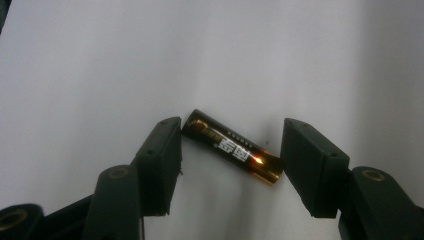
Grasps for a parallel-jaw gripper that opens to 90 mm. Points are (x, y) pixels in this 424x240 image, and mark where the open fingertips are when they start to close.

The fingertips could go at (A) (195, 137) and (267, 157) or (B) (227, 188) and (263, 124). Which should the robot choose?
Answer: B

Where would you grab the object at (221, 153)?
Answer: [[212, 180], [250, 115]]

